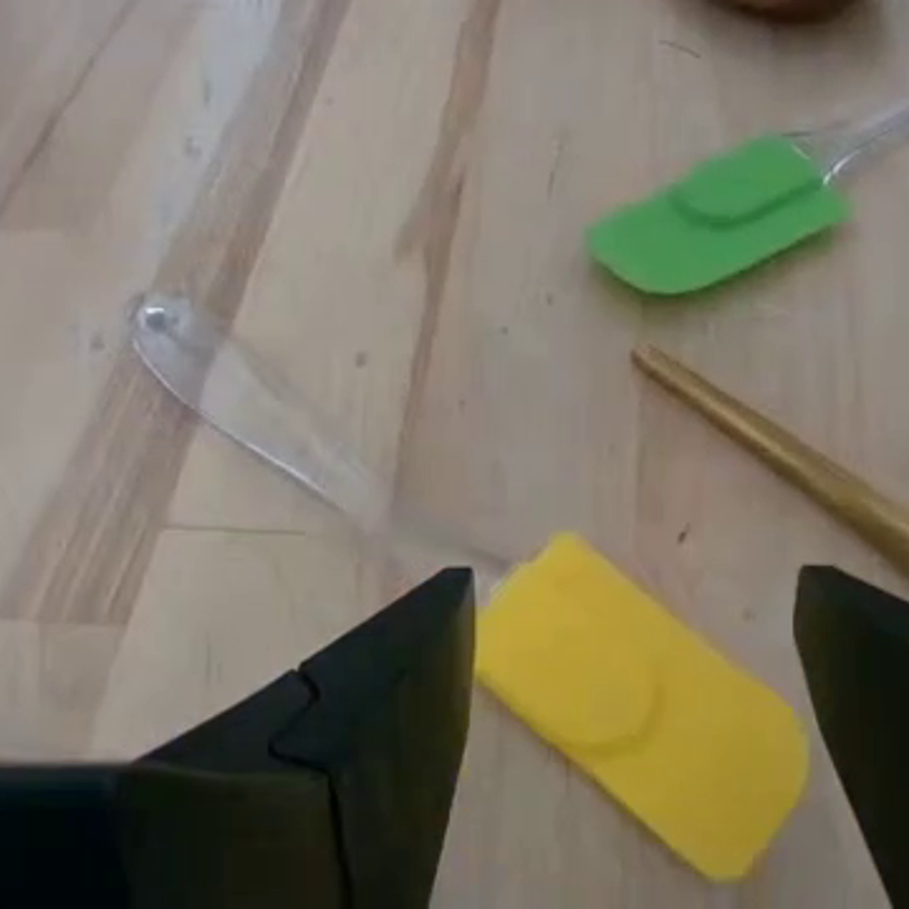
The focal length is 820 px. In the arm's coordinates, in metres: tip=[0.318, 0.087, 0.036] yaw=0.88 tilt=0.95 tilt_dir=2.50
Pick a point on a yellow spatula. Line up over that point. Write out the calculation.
Yellow spatula: pixel (642, 703)
Going straight down, the gripper lands at: (631, 681)
Gap right in the picture ≈ 0.002 m
Gap up in the picture ≈ -0.004 m
Picture right, in the arm's axes = (cos(yaw), sin(yaw)) = (cos(0.88), sin(0.88)) = (0.637, 0.771)
Picture up, in the arm's axes = (-sin(yaw), cos(yaw)) = (-0.771, 0.637)
Move = gap right · picture right + gap up · picture up = 0.002 · (0.637, 0.771) + (-0.004) · (-0.771, 0.637) = (0.004, -0.001) m
Target = tip + move = (0.318, 0.087) + (0.004, -0.001) = (0.322, 0.086) m
Length of the move = √(0.004² + (-0.001)²) = 0.004 m
Already lined up (within 0.02 m)? 0.004 < 0.02, so yes
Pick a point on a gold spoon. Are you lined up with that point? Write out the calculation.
Gold spoon: pixel (882, 546)
Going straight down, the gripper lands at: (631, 681)
Gap right in the picture ≈ 0.047 m
Gap up in the picture ≈ 0.026 m
Picture right, in the arm's axes = (cos(yaw), sin(yaw)) = (cos(0.88), sin(0.88)) = (0.637, 0.771)
Picture up, in the arm's axes = (-sin(yaw), cos(yaw)) = (-0.771, 0.637)
Move = gap right · picture right + gap up · picture up = 0.047 · (0.637, 0.771) + 0.026 · (-0.771, 0.637) = (0.010, 0.053) m
Target = tip + move = (0.318, 0.087) + (0.010, 0.053) = (0.328, 0.140) m
Length of the move = √(0.010² + 0.053²) = 0.054 m
Lined up (within 0.02 m)? 0.054 ≥ 0.02, so no
